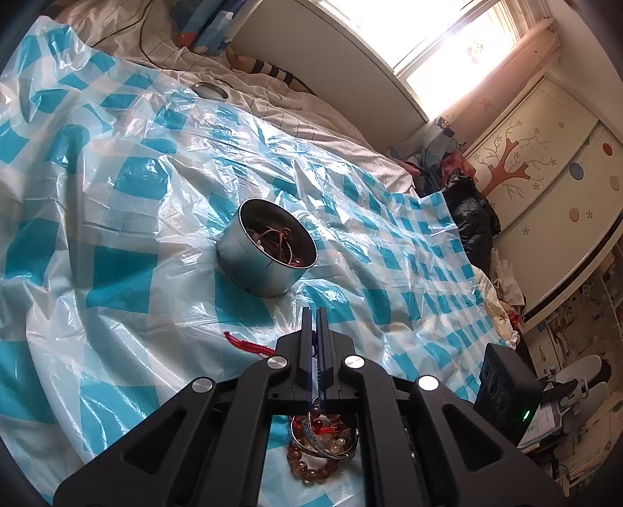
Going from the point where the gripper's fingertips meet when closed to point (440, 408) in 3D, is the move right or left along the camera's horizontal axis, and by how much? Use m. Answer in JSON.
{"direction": "right", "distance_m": 0.037}

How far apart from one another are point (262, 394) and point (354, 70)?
1.23 metres

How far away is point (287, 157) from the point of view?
1.611 ft

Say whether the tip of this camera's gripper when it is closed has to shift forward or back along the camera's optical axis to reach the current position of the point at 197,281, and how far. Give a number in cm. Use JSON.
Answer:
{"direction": "forward", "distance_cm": 5.1}

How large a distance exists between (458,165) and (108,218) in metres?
1.55

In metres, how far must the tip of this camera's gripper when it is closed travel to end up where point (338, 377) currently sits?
0.06

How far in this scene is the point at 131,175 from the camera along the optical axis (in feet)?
0.56

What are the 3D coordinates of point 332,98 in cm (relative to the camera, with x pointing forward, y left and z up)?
(96.6, -11.1, 73.6)

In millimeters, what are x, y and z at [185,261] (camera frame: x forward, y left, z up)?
(181, 103, -6)

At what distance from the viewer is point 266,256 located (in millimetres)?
205

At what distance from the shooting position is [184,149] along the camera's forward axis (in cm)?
28.5

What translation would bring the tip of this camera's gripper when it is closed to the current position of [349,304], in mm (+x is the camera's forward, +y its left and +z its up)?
(162, -50, -27)

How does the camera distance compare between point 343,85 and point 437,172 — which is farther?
point 437,172

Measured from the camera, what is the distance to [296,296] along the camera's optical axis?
0.26 m

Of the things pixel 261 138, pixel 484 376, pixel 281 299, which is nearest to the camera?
pixel 484 376

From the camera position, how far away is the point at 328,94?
94.7 cm

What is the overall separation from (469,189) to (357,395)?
47.73 inches

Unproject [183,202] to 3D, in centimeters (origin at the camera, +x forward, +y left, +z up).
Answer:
(21.5, 12.7, 5.2)

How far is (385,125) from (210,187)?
4.047 feet

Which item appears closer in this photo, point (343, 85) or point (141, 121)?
point (141, 121)

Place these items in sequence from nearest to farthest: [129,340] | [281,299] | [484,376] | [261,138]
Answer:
[129,340]
[484,376]
[281,299]
[261,138]

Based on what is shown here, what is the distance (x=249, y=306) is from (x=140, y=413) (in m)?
0.14

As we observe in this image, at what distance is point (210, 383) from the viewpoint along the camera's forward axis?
0.06 meters

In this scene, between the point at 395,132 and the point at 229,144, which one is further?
the point at 395,132

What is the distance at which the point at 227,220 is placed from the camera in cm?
27.0

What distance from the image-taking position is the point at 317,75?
0.86 meters

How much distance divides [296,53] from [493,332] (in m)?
1.34
